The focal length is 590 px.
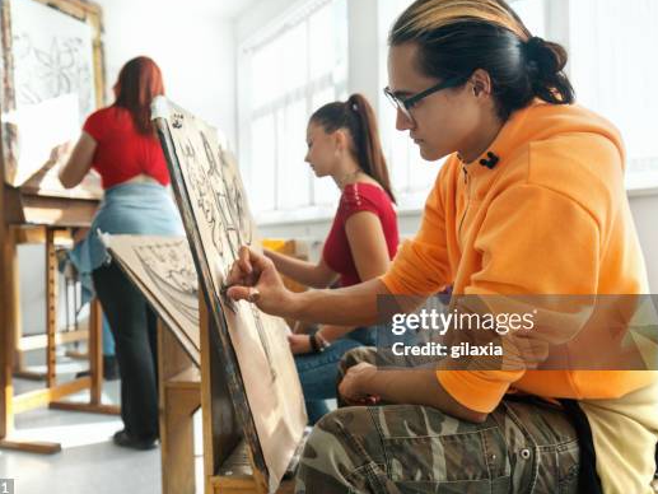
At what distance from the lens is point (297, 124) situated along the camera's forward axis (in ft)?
16.8

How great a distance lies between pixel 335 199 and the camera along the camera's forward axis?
4.52 metres

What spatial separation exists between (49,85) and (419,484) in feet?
8.31

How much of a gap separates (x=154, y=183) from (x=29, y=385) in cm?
162

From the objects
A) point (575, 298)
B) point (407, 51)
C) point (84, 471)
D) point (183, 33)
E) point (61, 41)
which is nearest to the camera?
point (575, 298)

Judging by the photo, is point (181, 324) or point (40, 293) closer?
point (181, 324)

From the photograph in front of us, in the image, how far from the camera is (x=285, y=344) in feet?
4.01

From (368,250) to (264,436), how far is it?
26.8 inches

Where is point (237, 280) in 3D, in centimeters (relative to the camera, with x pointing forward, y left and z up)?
(87, 14, -5)

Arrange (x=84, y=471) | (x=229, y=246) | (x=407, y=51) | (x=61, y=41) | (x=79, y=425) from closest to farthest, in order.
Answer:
(x=407, y=51)
(x=229, y=246)
(x=84, y=471)
(x=79, y=425)
(x=61, y=41)

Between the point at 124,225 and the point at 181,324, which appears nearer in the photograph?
the point at 181,324

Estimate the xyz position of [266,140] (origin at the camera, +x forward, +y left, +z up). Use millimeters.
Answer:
(5612, 594, 1010)

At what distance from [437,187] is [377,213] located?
1.46 ft

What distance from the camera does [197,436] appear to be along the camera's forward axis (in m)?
2.16

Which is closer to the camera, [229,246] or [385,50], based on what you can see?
[229,246]

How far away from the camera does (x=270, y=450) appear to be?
31.7 inches

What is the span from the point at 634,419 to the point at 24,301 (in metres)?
4.92

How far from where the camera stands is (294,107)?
5134 millimetres

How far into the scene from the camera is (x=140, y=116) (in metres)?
2.08

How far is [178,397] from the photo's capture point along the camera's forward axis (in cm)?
140

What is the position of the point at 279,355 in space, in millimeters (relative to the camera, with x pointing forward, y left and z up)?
(1090, 92, -200)

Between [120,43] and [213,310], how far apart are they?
5.25 metres

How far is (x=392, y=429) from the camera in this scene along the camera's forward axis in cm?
70
